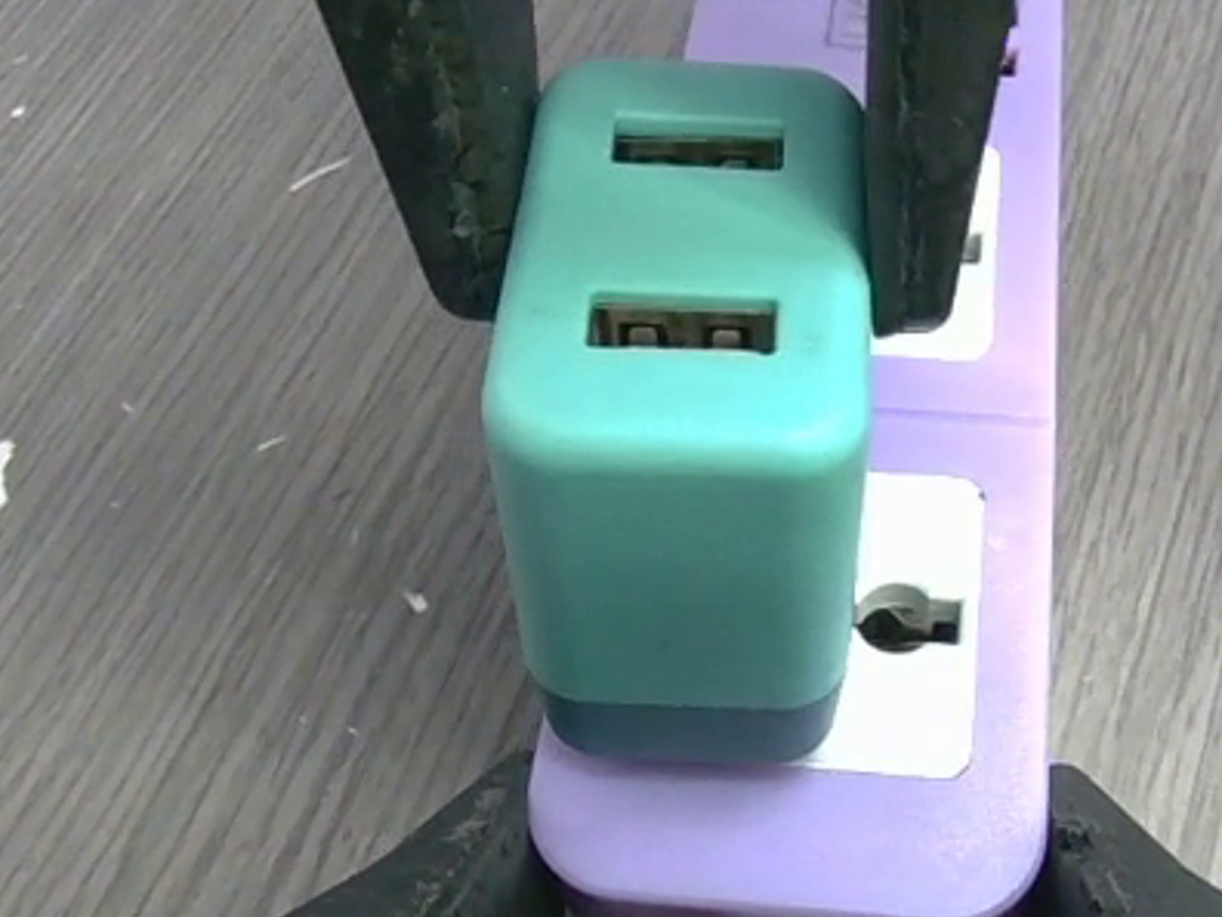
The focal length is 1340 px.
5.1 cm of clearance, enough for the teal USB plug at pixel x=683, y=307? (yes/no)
Yes.
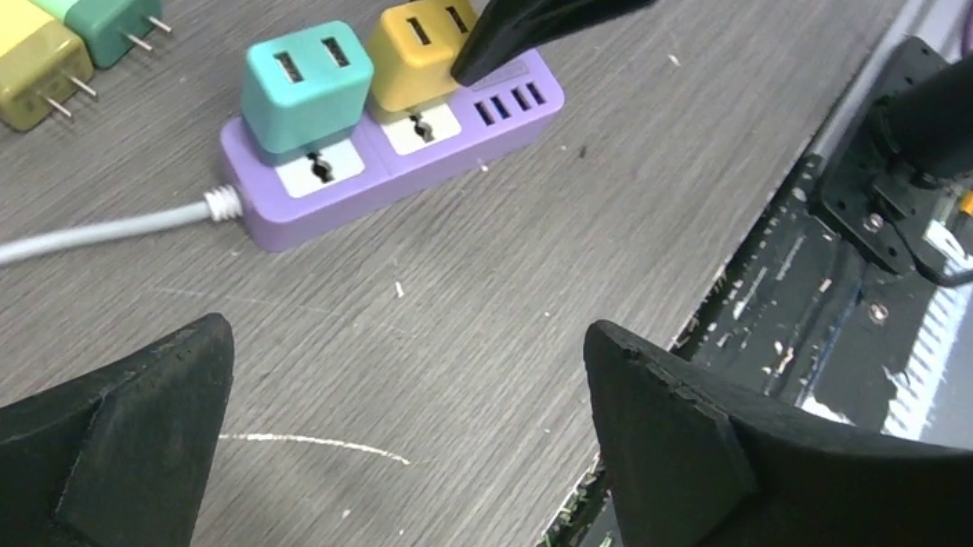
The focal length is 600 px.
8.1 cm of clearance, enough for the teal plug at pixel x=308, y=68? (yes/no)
Yes.
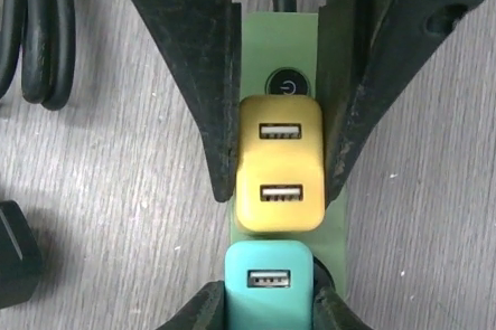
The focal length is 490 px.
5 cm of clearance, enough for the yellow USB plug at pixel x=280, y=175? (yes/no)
Yes.
